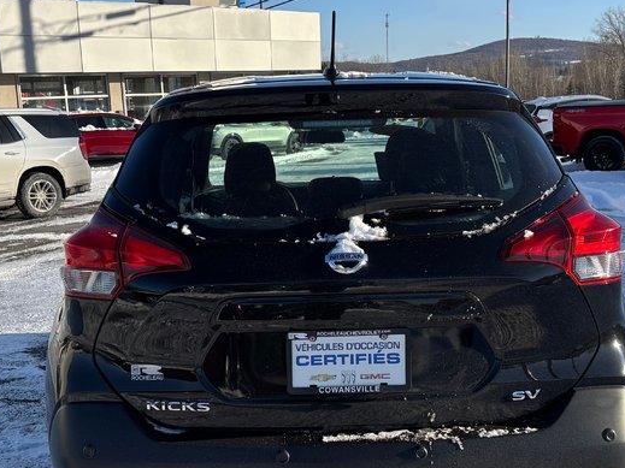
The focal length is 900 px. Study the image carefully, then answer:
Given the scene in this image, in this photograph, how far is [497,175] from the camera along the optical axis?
2.95 m

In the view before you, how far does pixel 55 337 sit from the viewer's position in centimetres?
304

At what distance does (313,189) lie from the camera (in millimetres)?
2978

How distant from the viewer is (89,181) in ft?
51.4

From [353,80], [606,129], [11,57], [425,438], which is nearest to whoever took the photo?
[425,438]

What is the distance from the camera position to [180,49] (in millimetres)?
37486

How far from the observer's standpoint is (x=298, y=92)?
305 cm

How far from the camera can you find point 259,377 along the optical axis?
2.68m

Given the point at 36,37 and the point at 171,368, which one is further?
the point at 36,37

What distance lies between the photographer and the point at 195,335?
268 cm

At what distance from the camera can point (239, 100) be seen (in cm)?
303

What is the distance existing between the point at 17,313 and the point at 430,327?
572 centimetres

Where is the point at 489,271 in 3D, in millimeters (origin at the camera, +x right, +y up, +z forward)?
(526, -112, 2680)

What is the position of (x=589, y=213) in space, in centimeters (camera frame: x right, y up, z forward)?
(88, 6, 288)

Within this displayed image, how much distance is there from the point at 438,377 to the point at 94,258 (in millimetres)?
1123

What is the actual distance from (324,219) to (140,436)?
0.86 m

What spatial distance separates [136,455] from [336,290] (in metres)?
0.77

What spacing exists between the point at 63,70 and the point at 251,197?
3330 cm

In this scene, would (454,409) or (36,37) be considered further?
(36,37)

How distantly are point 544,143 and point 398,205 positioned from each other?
28.1 inches

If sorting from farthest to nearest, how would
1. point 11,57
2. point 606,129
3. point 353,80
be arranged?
point 11,57
point 606,129
point 353,80

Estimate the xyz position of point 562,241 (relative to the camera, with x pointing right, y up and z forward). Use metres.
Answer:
(0.77, -0.02, 2.78)
